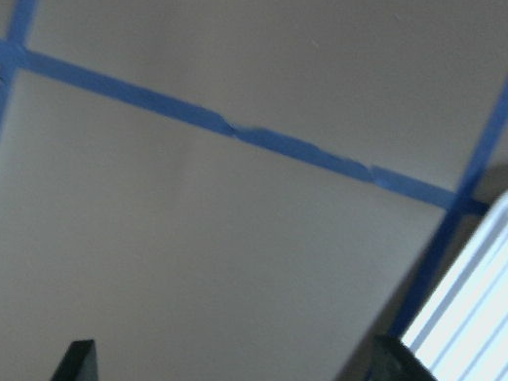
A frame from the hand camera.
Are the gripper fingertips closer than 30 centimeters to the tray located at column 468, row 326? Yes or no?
Yes.

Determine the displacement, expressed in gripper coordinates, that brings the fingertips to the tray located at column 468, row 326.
13.6 centimeters right, 3.0 centimeters down, 8.6 centimeters forward.

